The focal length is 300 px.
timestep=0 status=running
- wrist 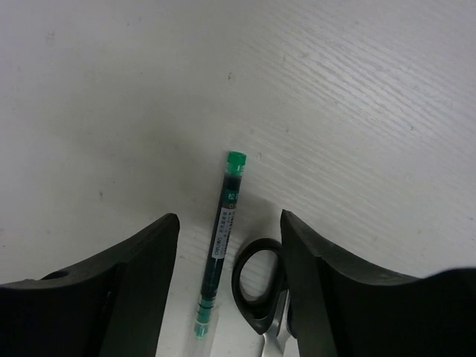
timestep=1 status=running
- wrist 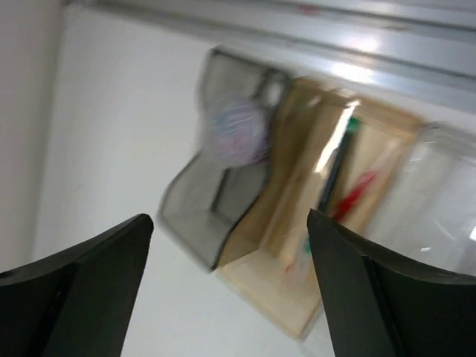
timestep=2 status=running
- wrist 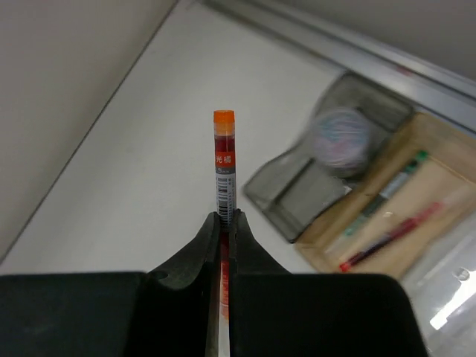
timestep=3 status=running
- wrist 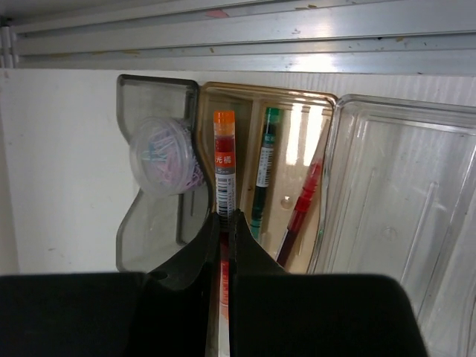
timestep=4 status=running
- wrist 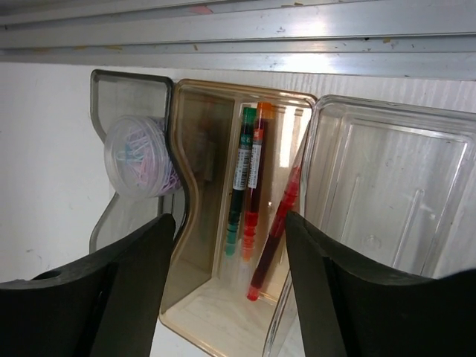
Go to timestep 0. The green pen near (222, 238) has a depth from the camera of 0.161 m.
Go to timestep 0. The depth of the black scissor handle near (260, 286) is 0.175 m.
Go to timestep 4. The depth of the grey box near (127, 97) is 0.213 m.
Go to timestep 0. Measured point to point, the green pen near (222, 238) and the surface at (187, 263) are 0.029 m apart.
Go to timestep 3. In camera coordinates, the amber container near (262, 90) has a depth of 0.219 m.
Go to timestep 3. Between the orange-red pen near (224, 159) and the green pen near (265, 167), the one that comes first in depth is the orange-red pen.
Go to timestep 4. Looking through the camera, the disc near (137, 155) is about 0.204 m away.
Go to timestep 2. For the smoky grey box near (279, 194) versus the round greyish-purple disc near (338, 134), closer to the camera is the round greyish-purple disc.
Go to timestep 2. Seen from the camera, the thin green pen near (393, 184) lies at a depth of 0.302 m.
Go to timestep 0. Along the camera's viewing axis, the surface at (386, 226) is 0.165 m out.
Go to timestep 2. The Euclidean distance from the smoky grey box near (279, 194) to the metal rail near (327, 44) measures 0.215 m.
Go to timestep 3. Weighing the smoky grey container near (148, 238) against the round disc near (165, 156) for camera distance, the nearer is the round disc.
